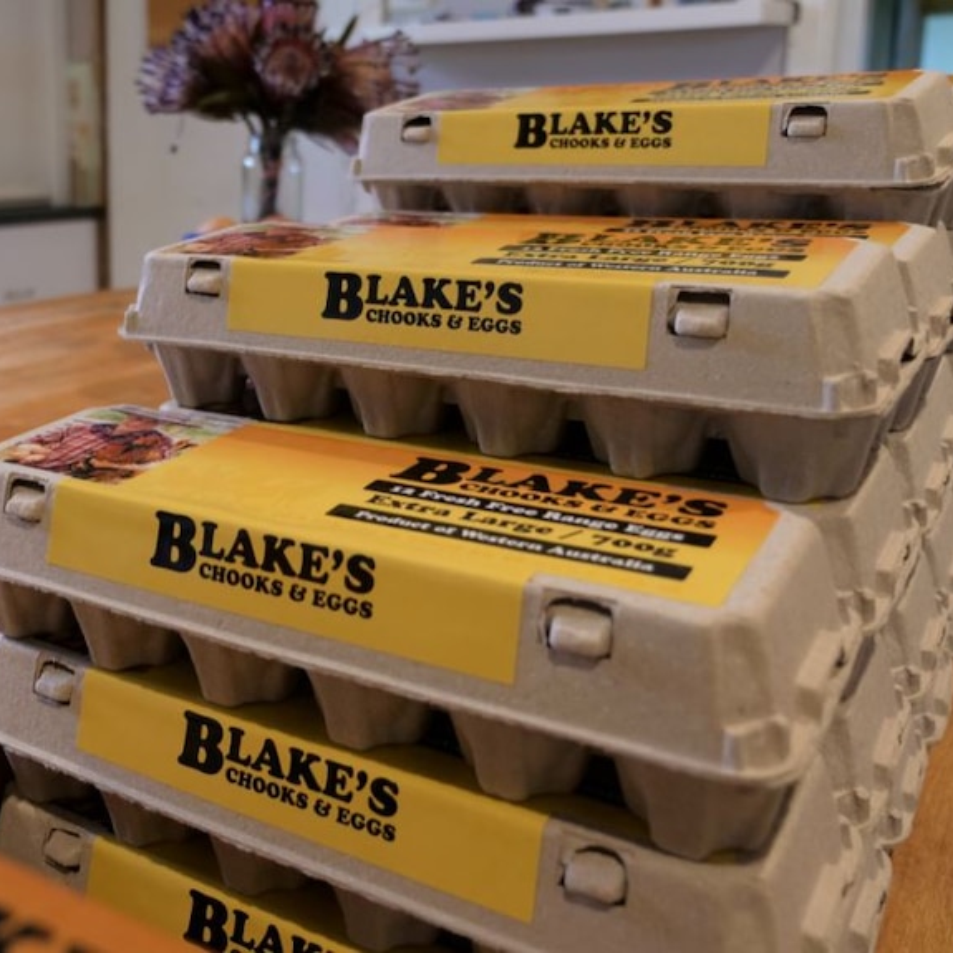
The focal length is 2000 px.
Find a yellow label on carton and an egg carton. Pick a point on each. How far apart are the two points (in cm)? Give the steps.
Yellow label on carton: at (396, 537), depth ~ 60.6 cm
Egg carton: at (562, 764), depth ~ 59.7 cm
Difference in the image plane ~ 8.3 cm
Depth difference = 60.6 - 59.7 = 0.9 cm
Total distance = sqrt(difference in the image plane**2 + depth difference**2) = sqrt(8.3**2 + 0.9**2) = 8.3 cm
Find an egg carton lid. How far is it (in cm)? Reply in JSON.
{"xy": [435, 554], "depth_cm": 59.7}
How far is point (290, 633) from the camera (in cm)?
61.1
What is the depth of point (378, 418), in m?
0.679
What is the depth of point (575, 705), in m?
0.577
